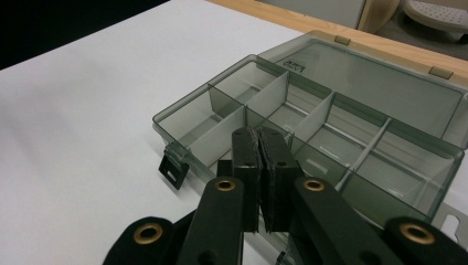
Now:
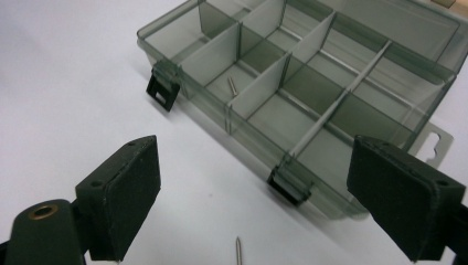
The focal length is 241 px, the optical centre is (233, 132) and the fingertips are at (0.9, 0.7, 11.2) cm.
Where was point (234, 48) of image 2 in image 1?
[241, 126]
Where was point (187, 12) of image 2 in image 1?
[198, 96]
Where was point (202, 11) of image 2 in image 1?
[212, 94]
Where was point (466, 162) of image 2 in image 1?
out of view
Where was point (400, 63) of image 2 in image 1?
[405, 137]
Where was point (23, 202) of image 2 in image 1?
out of view
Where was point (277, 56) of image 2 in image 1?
[281, 135]
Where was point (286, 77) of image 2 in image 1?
[292, 153]
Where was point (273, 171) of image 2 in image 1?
[279, 257]
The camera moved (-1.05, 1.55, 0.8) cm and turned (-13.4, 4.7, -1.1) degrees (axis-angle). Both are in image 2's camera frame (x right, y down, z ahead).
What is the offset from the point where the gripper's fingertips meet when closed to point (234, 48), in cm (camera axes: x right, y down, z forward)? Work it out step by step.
Same point in image 1: (241, 126)
Lens distortion: small
Corrected for the turn = (241, 126) rotated by (13.4, -4.7, 1.1) degrees = (222, 68)
Shift in y = 68 − 48 = 20 px
Pixels from centre = 68 − 132 = -64 px
Depth = (focal length × move down − pixels from centre × move ahead) / shift = (241 × 1.55 − (-64) × 0.8) / 20 = (373.55 − (-51.2)) / 20 = 424.75 / 20 = 21.2 cm
Right of the camera = (x − centre x) × depth / focal length = (234 − 233) × 21.2 / 241 = 0.1 cm
Down from the camera = (y − centre y) × depth / focal length = (48 − 132) × 21.2 / 241 = -7.4 cm
From the fingertips = (right, down, depth) − fingertips = (0.1, -7.4, 21.2) − (0.9, 0.7, 11.2) = (-0.8, -8.1, 10.0) cm
Is that point where the fingertips would close? no
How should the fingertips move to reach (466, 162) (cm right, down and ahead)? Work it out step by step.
Same point in image 1: out of view, so can't triangulate
Estimated depth ≈ 17.8 cm
Right of the camera ≈ 17.4 cm
Down from the camera ≈ 2.3 cm
From the fingertips = (right, down, depth) − fingertips = (17.4, 2.3, 17.8) − (0.9, 0.7, 11.2) = (16.5, 1.6, 6.6) cm
Is that point where the fingertips would close? no
